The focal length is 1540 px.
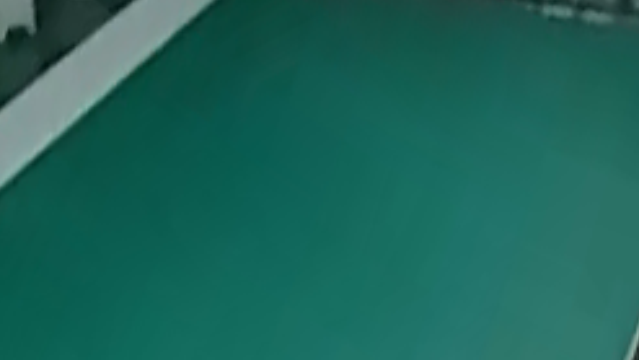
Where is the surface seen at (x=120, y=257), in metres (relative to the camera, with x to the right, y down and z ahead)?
(-0.129, 0.050, 0.990)

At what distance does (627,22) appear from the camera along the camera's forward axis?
94.9cm

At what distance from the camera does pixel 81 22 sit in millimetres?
920

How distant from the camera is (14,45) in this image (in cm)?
90.8

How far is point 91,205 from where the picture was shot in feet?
3.132

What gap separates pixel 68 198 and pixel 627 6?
0.363m

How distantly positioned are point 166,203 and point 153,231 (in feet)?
0.066

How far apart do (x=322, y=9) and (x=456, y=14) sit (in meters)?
0.086

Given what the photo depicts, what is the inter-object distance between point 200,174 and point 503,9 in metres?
0.216

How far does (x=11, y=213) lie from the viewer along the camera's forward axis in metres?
0.957

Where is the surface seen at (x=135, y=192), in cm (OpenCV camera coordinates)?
(-11.5, 0.8, 95.9)

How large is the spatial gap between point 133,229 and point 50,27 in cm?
13.9

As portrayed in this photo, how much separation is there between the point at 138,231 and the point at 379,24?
201mm

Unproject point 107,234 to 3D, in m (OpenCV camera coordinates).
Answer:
(-0.134, 0.034, 0.970)

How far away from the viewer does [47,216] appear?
0.953 m

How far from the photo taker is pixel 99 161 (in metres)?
0.951

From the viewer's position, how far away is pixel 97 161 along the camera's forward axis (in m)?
0.947

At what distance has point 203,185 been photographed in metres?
0.999
